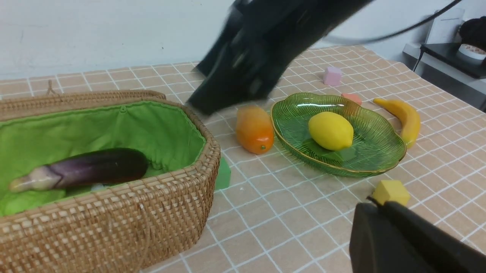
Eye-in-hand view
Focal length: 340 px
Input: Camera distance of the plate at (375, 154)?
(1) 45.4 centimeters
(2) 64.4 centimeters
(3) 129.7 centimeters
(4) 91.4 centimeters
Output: (2) 64.4 centimeters
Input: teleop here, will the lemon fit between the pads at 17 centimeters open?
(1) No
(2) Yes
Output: (2) Yes
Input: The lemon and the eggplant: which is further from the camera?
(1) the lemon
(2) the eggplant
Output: (1) the lemon
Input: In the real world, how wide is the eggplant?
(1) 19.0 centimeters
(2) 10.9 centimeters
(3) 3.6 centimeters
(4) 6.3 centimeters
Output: (3) 3.6 centimeters
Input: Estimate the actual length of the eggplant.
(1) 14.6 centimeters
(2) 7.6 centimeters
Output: (1) 14.6 centimeters
